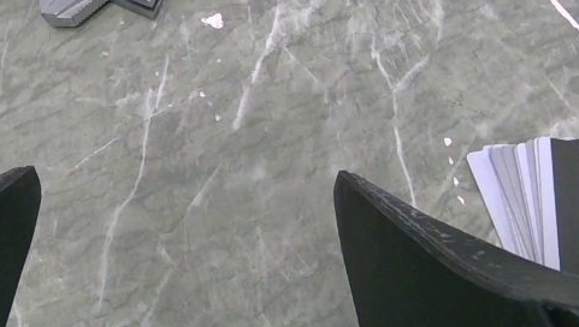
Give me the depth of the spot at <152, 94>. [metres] 0.261
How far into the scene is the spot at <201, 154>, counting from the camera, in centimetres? 24.9
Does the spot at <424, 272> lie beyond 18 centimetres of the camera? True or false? false
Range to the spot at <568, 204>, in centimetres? 24.2
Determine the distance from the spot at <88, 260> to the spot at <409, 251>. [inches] 6.6
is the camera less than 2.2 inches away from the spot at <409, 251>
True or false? false
